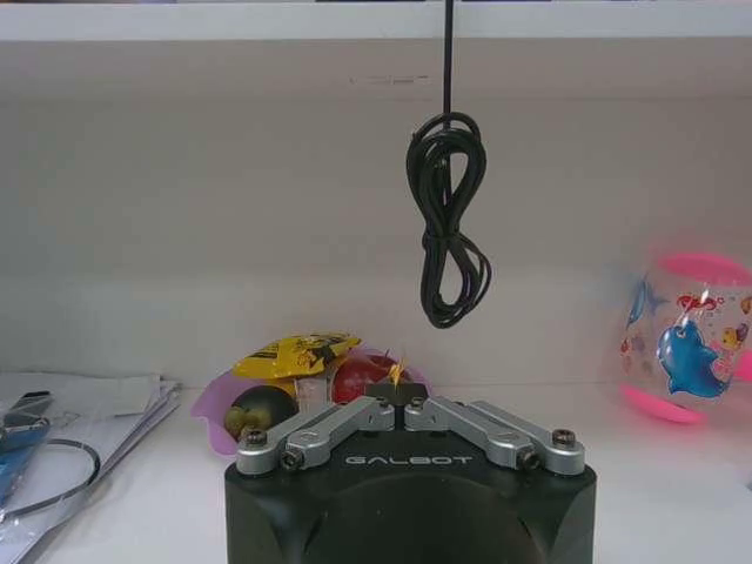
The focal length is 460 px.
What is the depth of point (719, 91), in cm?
42.5
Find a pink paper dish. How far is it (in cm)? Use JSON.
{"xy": [223, 390], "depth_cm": 43.6}
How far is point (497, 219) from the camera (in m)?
0.51
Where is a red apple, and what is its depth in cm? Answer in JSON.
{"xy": [361, 370], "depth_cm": 41.9}
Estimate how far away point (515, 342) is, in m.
0.55
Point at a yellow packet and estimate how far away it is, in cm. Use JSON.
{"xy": [301, 355], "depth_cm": 43.3}
